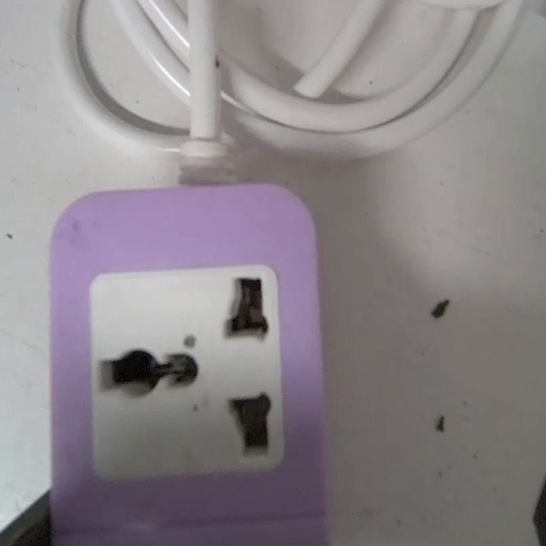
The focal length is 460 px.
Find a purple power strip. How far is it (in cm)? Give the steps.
Location: (213, 523)
Endpoints: (52, 418), (323, 417)
Apparent span = sqrt((323 - 52)^2 + (418 - 417)^2) = 271 px
Real span ≈ 4.8 cm
Distance from the camera = focal length * real span / apparent span = 460 * 4.8 / 271 = 8.1 cm
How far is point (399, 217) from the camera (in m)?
0.130
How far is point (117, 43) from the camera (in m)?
0.134
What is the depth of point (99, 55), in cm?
13.3
